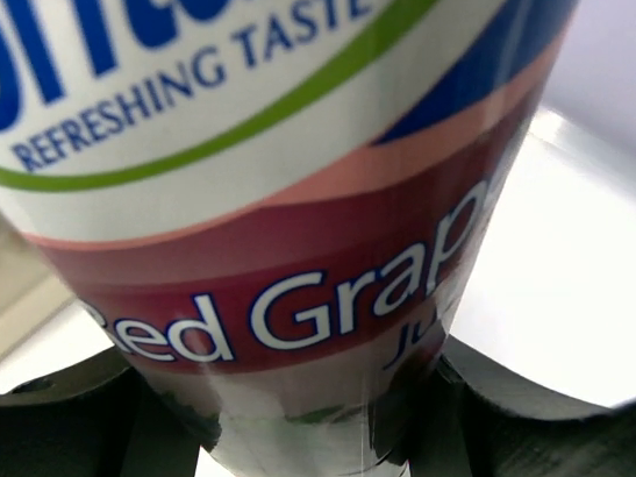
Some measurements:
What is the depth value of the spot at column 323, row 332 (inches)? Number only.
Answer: 2.4
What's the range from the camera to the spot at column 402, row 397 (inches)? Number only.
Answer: 3.4
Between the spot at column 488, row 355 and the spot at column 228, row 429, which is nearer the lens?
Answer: spot at column 228, row 429
